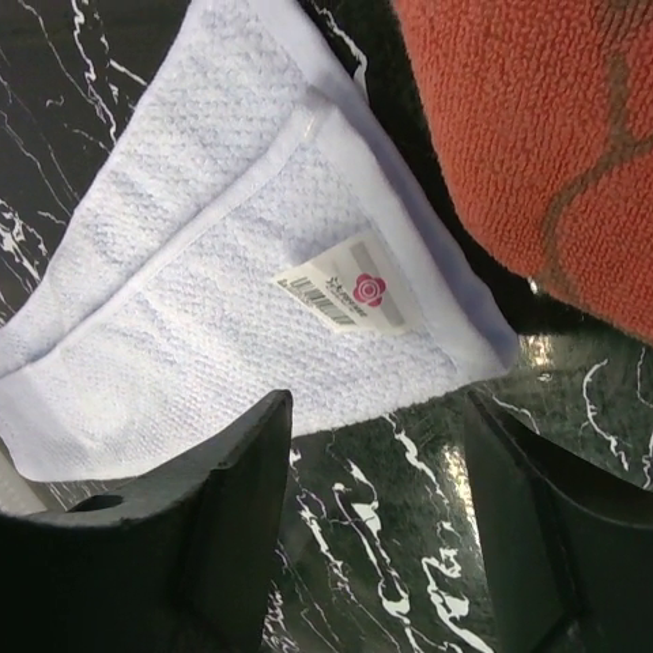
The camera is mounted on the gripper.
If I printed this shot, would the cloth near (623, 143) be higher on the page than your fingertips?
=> yes
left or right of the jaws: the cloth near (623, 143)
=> right
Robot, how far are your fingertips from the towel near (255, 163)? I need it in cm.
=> 8.6
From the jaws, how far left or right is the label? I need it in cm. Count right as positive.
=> -0.7
